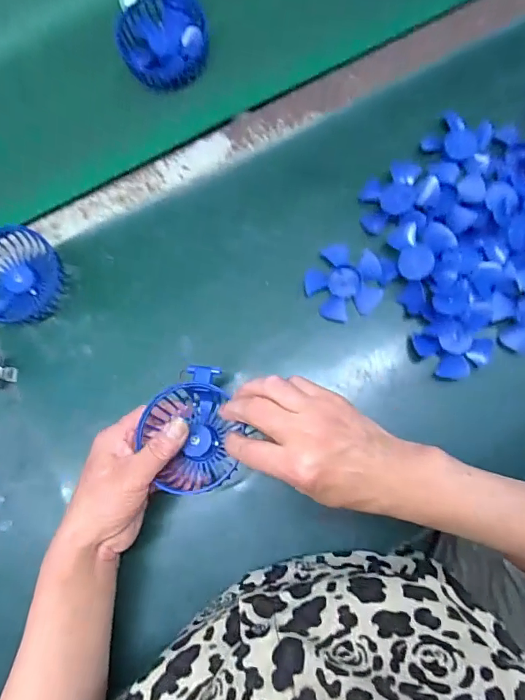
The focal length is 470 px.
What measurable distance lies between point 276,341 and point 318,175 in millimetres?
168

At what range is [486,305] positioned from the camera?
0.43 m

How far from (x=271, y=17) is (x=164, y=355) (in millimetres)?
441

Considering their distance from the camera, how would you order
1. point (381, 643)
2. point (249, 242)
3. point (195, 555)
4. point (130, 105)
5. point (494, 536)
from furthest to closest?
point (130, 105), point (249, 242), point (195, 555), point (494, 536), point (381, 643)

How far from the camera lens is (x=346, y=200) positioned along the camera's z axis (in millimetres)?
472

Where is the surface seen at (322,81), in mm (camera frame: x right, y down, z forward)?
(60, -266, 500)

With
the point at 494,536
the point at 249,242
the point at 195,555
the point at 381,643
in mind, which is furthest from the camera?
the point at 249,242

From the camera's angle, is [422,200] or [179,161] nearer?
[422,200]

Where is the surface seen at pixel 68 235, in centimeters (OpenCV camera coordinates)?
(-19.2, -11.2, 48.0)

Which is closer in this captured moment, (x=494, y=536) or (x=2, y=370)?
(x=494, y=536)

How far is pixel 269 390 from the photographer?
0.34m

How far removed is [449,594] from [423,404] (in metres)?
0.18

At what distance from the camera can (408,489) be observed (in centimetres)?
32.5

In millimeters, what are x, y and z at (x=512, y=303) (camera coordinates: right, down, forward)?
(226, -41, 436)

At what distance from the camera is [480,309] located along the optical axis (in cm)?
43.1

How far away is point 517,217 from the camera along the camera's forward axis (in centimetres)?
44.1

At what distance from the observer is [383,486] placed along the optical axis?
1.052 feet

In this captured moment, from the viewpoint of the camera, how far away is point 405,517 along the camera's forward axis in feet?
1.06

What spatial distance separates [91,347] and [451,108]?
419 millimetres

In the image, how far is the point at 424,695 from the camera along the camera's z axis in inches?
8.72

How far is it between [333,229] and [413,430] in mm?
205

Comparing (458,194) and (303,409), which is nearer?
(303,409)

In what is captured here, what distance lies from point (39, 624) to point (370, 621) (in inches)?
9.65
